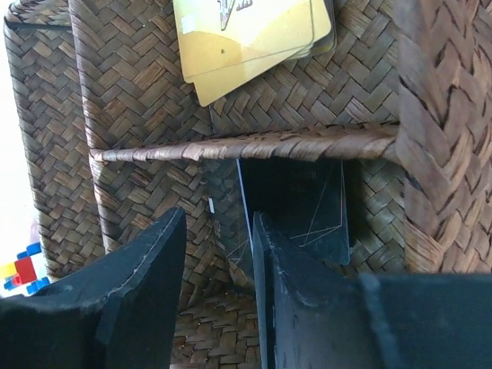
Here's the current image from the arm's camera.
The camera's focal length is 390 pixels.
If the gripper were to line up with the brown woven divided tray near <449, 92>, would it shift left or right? right
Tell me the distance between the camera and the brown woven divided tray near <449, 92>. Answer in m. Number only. 0.083
